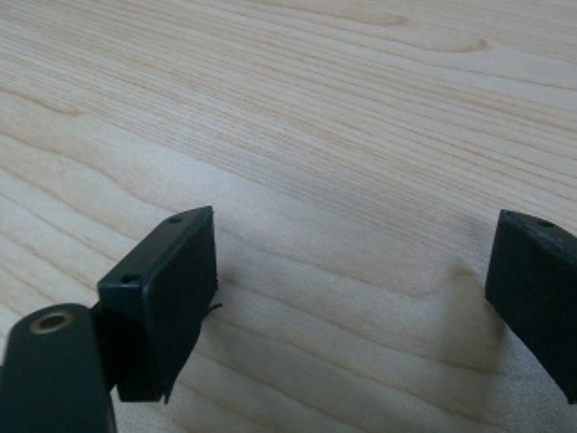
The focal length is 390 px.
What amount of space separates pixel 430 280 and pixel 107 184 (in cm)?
10.0

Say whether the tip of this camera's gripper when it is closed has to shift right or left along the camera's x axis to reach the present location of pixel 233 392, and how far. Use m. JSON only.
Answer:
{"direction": "left", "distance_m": 0.029}

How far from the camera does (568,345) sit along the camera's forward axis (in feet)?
0.211

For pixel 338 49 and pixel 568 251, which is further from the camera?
pixel 338 49

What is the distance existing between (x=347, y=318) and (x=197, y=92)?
9.4cm

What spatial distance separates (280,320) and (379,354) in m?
0.026

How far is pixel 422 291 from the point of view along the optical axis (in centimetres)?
10.3

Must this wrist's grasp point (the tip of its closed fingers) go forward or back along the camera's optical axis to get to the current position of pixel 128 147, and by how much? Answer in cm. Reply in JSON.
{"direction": "forward", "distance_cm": 1.9}

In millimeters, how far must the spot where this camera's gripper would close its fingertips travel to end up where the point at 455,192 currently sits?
38

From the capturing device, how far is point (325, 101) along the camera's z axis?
0.137 metres

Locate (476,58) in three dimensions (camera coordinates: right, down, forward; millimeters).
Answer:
(72, -60, 145)

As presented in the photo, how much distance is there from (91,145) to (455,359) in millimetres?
126

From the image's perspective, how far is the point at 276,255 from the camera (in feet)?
0.361

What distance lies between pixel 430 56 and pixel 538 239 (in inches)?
3.88

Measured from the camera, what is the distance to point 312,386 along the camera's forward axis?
9.4 cm

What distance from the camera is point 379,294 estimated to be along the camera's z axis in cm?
10.3

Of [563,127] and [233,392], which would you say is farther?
[563,127]

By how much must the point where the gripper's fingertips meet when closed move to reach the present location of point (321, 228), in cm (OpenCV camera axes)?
(-0.6, -0.3, 0.2)

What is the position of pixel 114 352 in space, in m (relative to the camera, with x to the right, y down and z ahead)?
(-0.028, 0.022, 0.066)

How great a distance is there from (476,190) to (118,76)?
0.430 feet

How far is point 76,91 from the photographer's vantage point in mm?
144

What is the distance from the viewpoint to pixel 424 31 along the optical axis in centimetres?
15.3

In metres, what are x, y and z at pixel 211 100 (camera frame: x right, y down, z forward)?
(-0.027, -0.041, 0.139)

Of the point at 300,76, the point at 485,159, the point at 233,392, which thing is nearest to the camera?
the point at 233,392

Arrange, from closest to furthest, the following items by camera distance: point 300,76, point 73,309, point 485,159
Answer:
point 73,309, point 485,159, point 300,76

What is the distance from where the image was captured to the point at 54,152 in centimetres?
13.1

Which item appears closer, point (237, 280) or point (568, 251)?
point (568, 251)
